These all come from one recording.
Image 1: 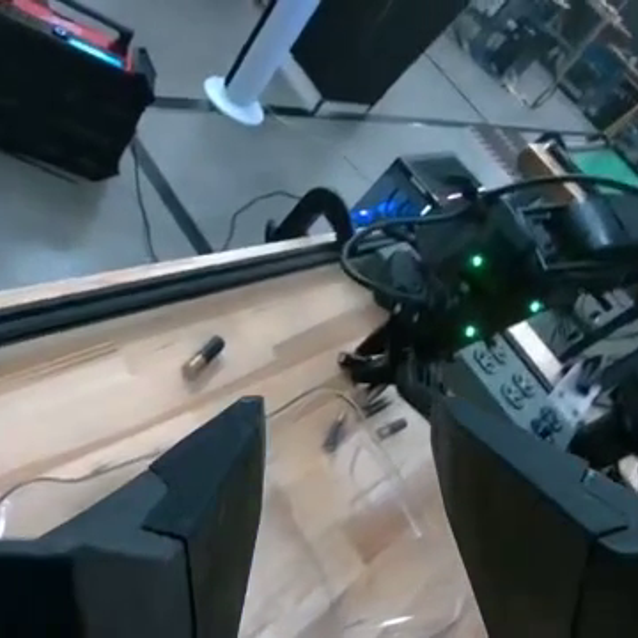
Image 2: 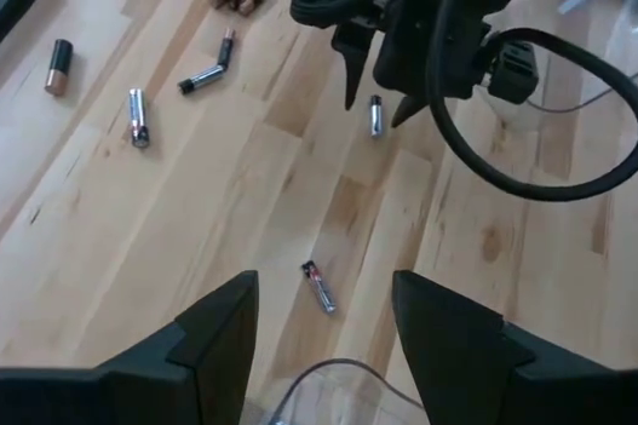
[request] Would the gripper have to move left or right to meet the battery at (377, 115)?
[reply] Right.
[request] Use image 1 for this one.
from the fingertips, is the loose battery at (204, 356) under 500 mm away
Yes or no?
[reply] Yes.
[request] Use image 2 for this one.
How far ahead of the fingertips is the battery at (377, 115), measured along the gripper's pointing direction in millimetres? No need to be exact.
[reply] 288 mm.
